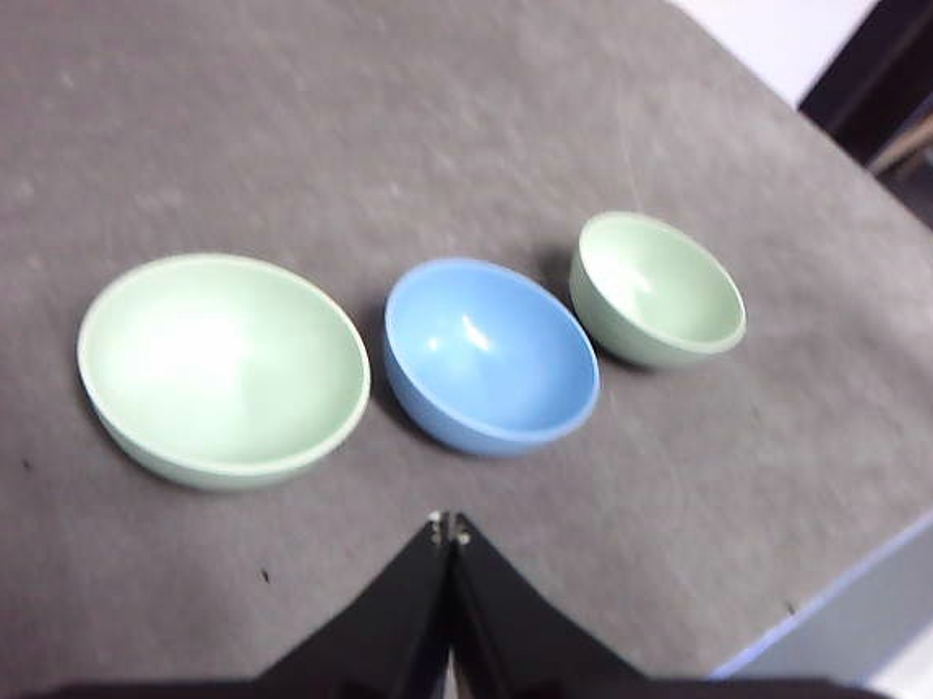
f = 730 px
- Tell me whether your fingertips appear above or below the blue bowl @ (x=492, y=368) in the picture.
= below
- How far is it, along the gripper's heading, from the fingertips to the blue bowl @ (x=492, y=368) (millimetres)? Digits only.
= 350
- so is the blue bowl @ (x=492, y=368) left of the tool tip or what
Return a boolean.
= false
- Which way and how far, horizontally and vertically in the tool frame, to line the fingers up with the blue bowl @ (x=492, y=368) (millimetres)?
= 29 to the right; 87 down
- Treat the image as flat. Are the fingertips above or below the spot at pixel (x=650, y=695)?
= above
